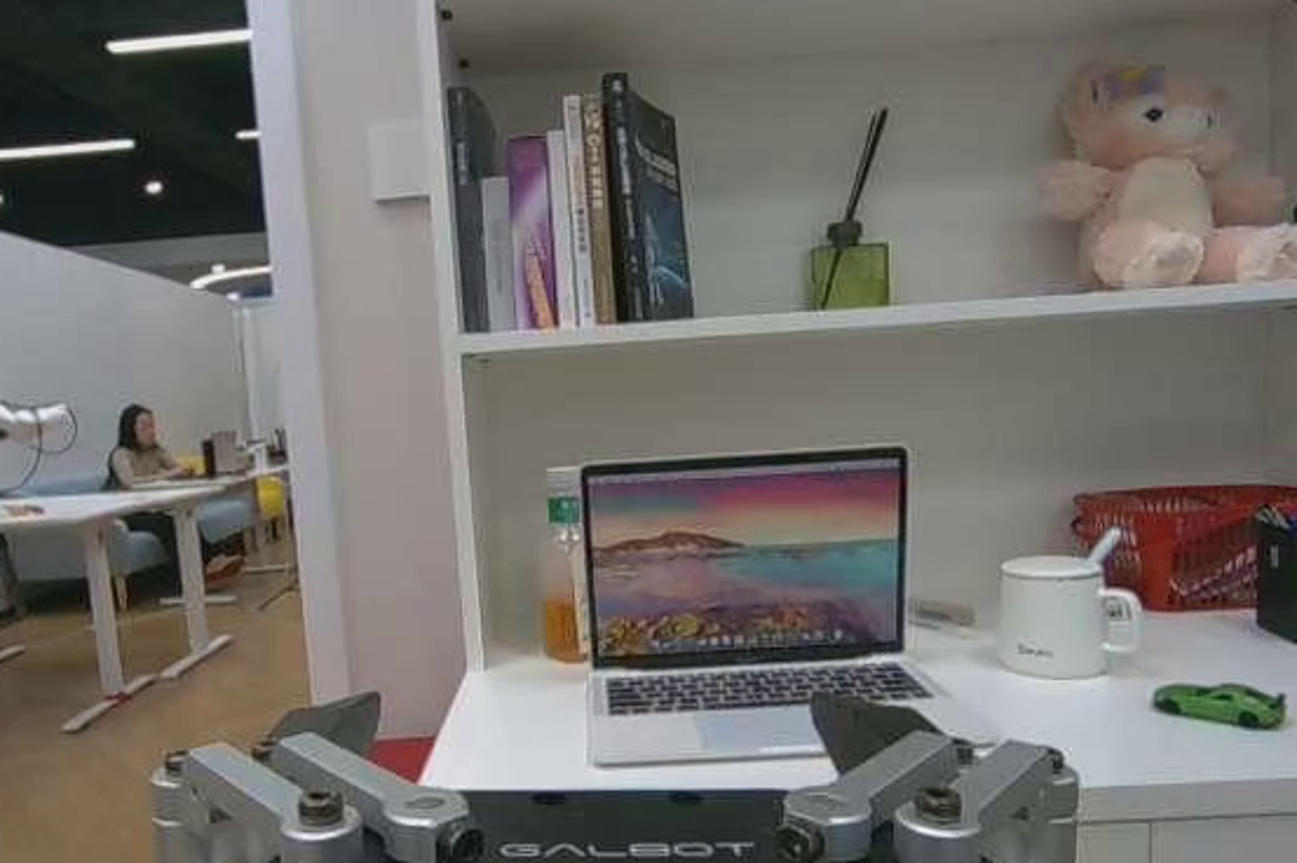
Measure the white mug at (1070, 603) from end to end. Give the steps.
Physical size ≈ 10.5 cm
Opposite edges: (1070, 556), (1070, 676)
Size in pixels = 676 − 556 = 120 px
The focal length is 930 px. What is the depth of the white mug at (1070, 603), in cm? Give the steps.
Distance from the camera = focal length × physical size ÷ size in pixels = 930 × 10.5 ÷ 120 = 81.4 cm
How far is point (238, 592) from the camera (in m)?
5.470
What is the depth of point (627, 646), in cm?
87.9
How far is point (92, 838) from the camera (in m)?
2.319
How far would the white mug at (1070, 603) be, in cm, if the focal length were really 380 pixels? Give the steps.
Distance from the camera = focal length × physical size ÷ size in pixels = 380 × 10.5 ÷ 120 = 33.2 cm
